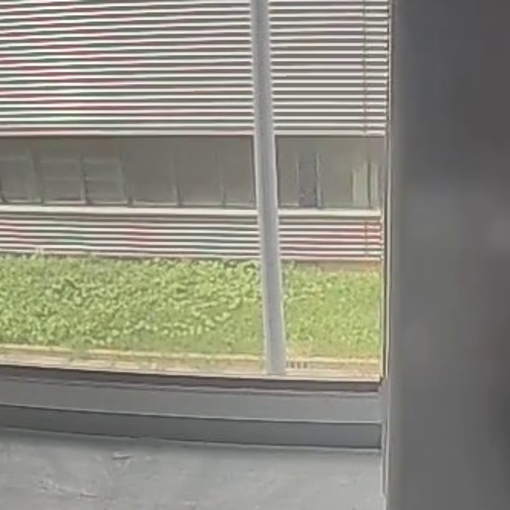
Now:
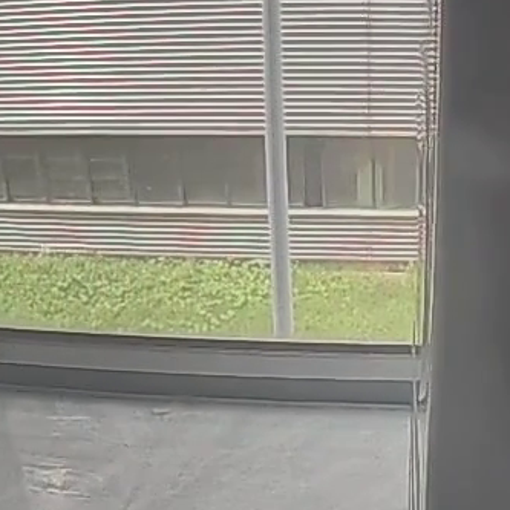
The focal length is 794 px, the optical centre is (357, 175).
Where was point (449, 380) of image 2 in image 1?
[410, 501]
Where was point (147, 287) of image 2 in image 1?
[109, 319]
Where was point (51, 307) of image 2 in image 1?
[8, 339]
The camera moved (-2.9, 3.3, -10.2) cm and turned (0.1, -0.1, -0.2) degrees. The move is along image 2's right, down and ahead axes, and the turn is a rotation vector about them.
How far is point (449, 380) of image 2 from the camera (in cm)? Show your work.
In image 1: (410, 501)
Lens distortion: too large to triangulate
Depth: about 45.8 cm
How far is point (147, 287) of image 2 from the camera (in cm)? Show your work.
In image 1: (109, 319)
Lens distortion: too large to triangulate
Depth: about 119.5 cm
